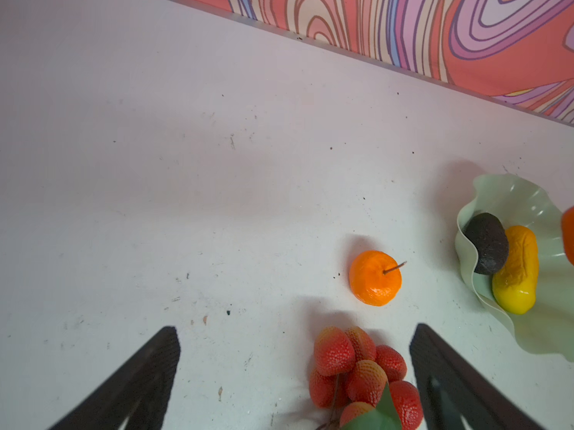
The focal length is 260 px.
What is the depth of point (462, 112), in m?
0.50
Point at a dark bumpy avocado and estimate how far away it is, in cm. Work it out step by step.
Position in the image: (485, 231)
Edges: (479, 214), (496, 272)
Apparent span = √((496 − 479)² + (272 − 214)²) = 60 px
Physical span ≈ 7.8 cm
Depth = focal length × physical span ÷ apparent span = 260 × 7.8 ÷ 60 = 33.8 cm
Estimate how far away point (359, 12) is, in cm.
43.6
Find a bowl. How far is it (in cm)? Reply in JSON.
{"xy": [559, 327], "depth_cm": 33.6}
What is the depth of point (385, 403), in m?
0.20
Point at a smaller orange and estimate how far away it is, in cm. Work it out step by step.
Position in the image: (375, 275)
Edges: (364, 302), (385, 254)
Apparent span = √((385 − 364)² + (302 − 254)²) = 52 px
Physical span ≈ 5.7 cm
Depth = focal length × physical span ÷ apparent span = 260 × 5.7 ÷ 52 = 28.5 cm
